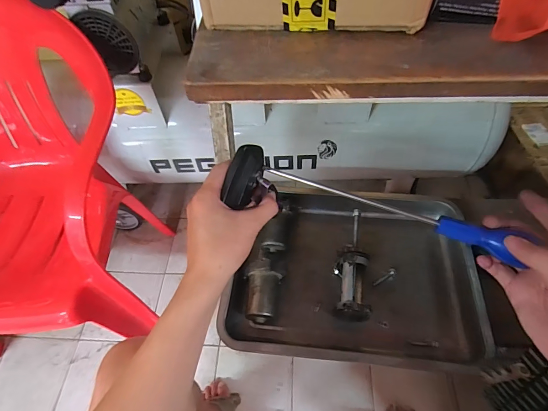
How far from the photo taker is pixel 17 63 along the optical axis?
63.9 cm

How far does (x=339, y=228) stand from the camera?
0.632 meters

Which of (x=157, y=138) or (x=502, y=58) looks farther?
(x=157, y=138)

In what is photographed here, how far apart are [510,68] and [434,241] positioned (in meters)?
0.377

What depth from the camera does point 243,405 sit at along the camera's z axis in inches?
31.82

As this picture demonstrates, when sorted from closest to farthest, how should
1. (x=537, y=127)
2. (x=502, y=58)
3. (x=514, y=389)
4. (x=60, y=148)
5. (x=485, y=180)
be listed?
(x=502, y=58), (x=514, y=389), (x=60, y=148), (x=537, y=127), (x=485, y=180)

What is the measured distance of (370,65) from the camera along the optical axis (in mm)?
274

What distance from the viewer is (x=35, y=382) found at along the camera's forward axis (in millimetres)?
850

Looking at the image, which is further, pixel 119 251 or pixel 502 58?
pixel 119 251

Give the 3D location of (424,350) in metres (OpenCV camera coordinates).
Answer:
(0.224, 0.216, 0.490)

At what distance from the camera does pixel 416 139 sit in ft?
2.477

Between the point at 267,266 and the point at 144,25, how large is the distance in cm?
53.1

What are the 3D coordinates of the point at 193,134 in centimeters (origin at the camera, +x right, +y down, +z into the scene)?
(-19.8, -17.4, 80.8)

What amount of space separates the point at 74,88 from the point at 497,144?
1000 millimetres

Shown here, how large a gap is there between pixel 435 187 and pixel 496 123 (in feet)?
1.380

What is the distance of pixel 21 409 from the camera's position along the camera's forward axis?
2.698 feet

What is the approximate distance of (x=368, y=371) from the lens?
832 mm

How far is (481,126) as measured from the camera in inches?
28.87

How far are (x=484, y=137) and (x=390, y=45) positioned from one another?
23.77 inches

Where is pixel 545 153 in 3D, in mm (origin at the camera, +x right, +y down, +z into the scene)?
(784, -150, 951)

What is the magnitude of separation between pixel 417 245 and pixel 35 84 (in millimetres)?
783

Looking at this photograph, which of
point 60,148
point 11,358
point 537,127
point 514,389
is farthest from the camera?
point 537,127

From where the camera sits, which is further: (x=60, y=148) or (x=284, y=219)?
(x=60, y=148)
